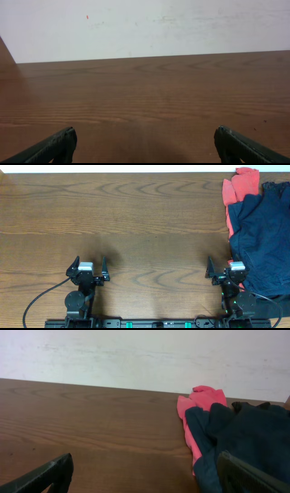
Prompt: Is the coral-red garment at pixel column 202, row 402 less than 20 cm from where the fingers end?
A: No B: Yes
Response: A: No

Prompt: For the navy cloth at pixel column 247, row 436, what's the left/right correction for the gripper?
A: left: 22 cm B: right: 22 cm
Response: B: right: 22 cm

Prompt: If the hand keeps moving straight where it points, how far until the fingertips are level with the navy cloth at pixel column 247, row 436?
A: 8 cm B: 13 cm C: 19 cm
Response: C: 19 cm

